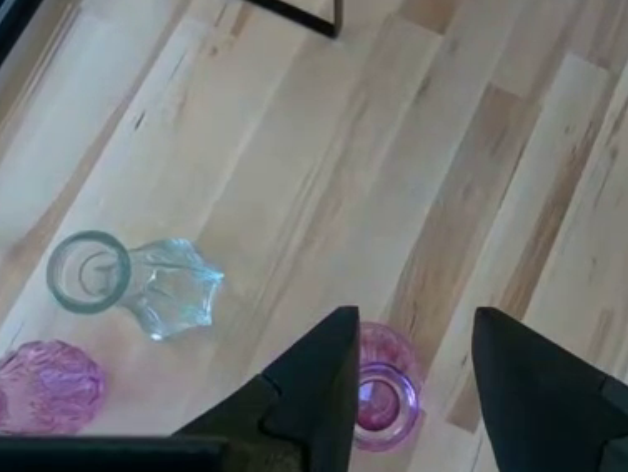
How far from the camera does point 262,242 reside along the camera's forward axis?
0.373 m

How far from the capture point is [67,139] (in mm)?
394

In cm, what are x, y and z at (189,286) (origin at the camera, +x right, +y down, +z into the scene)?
(-8.2, 3.3, 37.0)

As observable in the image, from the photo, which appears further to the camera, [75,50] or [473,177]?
[75,50]

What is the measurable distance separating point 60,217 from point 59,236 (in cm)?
1.3

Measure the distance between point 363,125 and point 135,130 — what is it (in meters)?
0.160

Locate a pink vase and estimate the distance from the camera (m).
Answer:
(383, 404), 0.212 m

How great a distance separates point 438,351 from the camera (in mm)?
353

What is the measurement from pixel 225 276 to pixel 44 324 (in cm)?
12.2

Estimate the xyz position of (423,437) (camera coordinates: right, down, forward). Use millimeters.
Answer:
(72, 131, 344)

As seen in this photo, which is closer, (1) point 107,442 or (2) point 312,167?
(1) point 107,442

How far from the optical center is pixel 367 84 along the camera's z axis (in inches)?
15.26

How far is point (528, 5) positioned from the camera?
0.390 meters

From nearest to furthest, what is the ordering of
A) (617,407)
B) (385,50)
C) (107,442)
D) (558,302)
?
(107,442) → (617,407) → (558,302) → (385,50)

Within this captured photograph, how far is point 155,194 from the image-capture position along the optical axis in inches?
15.11

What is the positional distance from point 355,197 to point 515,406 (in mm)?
298

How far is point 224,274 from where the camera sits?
371 mm

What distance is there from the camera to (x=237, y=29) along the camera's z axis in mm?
401
